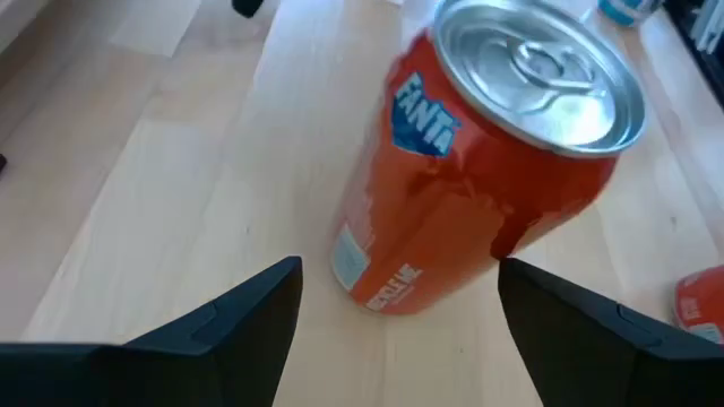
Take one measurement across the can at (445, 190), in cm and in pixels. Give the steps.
Actual size ≈ 12.2 cm
Endpoints: (357, 301), (579, 24)
Apparent size = √((579 - 357)² + (301 - 24)²) = 355 px
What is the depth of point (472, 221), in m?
0.091
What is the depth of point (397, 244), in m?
0.114
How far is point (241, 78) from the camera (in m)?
0.220
